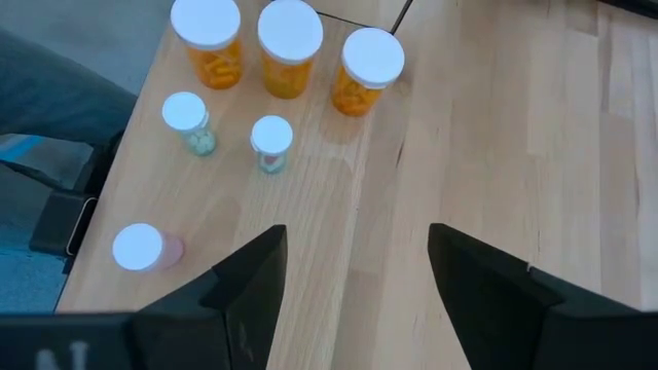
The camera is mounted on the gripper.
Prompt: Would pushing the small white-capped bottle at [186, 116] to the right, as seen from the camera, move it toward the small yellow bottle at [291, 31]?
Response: yes

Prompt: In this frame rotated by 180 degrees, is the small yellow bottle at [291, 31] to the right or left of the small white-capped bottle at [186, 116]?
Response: left

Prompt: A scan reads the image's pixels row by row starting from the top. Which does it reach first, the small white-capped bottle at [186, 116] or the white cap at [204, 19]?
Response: the white cap

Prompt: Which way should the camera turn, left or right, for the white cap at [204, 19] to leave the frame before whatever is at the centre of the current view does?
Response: right

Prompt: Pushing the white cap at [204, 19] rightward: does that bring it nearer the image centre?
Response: yes

